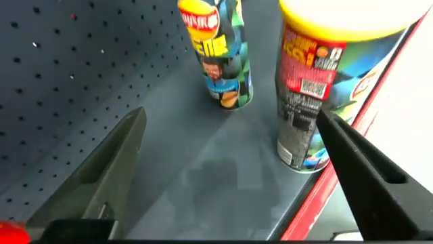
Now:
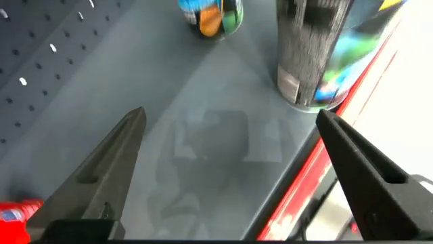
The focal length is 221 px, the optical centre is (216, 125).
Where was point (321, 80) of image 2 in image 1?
[306, 154]
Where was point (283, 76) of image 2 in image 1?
[281, 146]
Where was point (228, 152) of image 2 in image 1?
[238, 199]
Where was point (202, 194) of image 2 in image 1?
[216, 231]
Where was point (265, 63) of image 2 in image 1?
[268, 133]
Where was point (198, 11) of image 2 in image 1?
[221, 92]
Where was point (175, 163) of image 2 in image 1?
[196, 204]
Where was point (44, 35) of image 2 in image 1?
[103, 96]
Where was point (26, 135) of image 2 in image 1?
[70, 171]
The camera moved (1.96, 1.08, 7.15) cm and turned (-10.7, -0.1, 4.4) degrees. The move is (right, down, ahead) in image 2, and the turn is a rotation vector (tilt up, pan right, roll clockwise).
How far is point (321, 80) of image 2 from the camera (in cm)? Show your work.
Same point in image 1: (306, 154)
Lens distortion: small
Corrected for the turn = (306, 154) rotated by (10.7, 0.1, -4.4) degrees = (306, 106)
Disparity in y = 106 - 80 = 26 px
Pixels from centre = 106 - 125 = -19 px
Depth = (focal length · move down - pixels from centre · move ahead) / disparity = (221 · 1.08 - (-19) · 7.15) / 26 = (238.68 - (-135.85)) / 26 = 374.53 / 26 = 14.4 cm
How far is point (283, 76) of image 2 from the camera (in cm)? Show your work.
Same point in image 1: (281, 146)
Lens distortion: small
Corrected for the turn = (281, 146) rotated by (10.7, 0.1, -4.4) degrees = (281, 100)
Disparity in y = 100 - 76 = 24 px
Pixels from centre = 100 - 125 = -25 px
Depth = (focal length · move down - pixels from centre · move ahead) / disparity = (221 · 1.08 - (-25) · 7.15) / 24 = (238.68 - (-178.75)) / 24 = 417.43 / 24 = 17.4 cm
